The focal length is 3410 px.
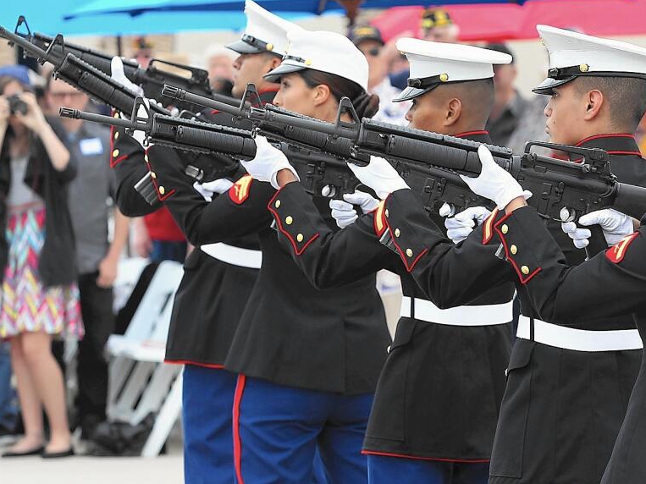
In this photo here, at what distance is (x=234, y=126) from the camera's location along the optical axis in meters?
10.6

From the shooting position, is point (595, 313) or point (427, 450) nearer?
point (595, 313)

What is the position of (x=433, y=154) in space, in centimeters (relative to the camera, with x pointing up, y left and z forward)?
(22, -28, 853)

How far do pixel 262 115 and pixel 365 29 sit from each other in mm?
9399

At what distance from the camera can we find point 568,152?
839cm

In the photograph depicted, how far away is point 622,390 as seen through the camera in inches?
335

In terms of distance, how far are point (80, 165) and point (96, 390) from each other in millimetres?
1210

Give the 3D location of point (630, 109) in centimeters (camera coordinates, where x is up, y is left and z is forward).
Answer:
(34, -79, 877)

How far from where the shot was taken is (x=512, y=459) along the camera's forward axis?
27.4ft

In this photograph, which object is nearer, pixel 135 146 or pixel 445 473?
pixel 445 473

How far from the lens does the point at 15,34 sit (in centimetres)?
1098

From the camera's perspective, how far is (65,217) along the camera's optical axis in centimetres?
1761

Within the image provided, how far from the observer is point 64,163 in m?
17.4

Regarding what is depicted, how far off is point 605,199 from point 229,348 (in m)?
2.86

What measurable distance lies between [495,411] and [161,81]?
144 inches

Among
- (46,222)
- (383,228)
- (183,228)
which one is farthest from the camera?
(46,222)

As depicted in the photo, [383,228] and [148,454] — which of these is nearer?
[383,228]

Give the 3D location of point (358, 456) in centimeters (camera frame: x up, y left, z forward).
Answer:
(-64, -11, 1020)

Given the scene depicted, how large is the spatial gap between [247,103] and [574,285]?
9.32ft

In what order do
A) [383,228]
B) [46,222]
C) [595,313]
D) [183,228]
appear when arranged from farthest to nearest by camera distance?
[46,222]
[183,228]
[383,228]
[595,313]

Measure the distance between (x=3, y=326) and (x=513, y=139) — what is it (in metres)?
2.94

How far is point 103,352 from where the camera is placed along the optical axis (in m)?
18.1

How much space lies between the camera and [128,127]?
9963mm
